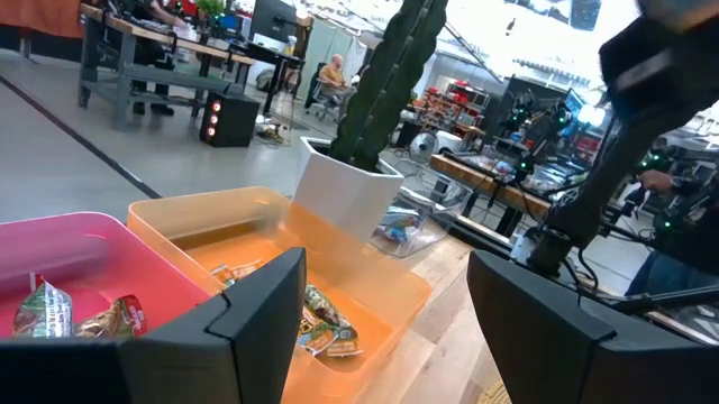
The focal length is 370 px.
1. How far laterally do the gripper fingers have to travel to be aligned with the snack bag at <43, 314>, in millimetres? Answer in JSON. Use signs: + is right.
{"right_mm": -215}
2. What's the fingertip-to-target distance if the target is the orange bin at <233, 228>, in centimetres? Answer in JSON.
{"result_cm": 38.8}
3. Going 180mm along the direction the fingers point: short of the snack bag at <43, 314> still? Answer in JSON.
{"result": false}
